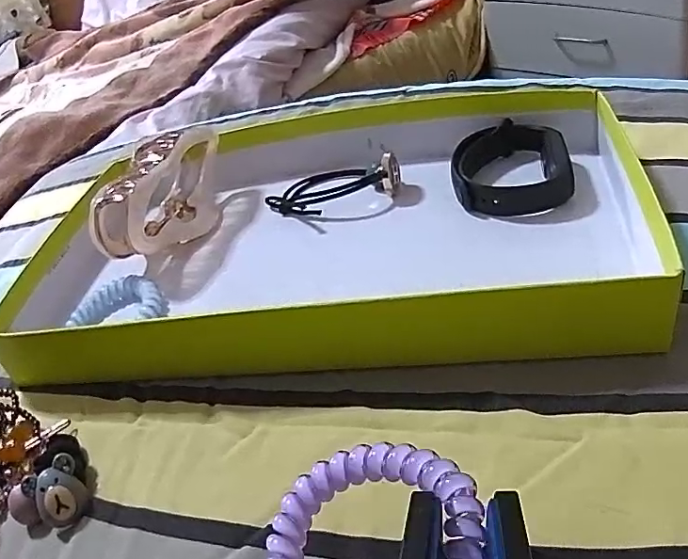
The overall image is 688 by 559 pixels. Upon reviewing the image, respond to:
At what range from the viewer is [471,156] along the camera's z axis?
0.26 meters

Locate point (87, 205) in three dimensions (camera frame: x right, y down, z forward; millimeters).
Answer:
(-147, -45, 306)

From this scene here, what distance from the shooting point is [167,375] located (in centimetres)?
21.0

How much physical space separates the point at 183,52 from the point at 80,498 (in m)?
0.92

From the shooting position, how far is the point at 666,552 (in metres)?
0.12

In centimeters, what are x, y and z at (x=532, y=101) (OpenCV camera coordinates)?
(8.9, -9.1, 26.8)

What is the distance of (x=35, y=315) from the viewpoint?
25.9 centimetres

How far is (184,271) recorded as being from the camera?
0.27 m

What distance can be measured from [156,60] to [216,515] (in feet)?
3.33

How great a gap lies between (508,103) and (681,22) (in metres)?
0.71

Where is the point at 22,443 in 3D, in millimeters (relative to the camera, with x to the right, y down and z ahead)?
(-132, 59, 201)

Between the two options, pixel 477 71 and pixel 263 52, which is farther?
pixel 477 71

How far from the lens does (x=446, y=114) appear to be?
0.28 m

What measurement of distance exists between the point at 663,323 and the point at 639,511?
0.197 ft

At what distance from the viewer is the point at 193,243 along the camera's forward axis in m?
0.28

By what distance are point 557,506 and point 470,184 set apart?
14.3cm

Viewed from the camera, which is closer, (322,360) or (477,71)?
(322,360)

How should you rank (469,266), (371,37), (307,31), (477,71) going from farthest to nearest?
(477,71) → (371,37) → (307,31) → (469,266)

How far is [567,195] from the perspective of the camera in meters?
0.23

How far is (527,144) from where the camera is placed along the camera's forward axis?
27.4 centimetres

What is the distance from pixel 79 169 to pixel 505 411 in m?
0.42

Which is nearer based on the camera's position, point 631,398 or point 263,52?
point 631,398

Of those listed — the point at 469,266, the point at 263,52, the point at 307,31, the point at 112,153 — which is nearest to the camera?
the point at 469,266
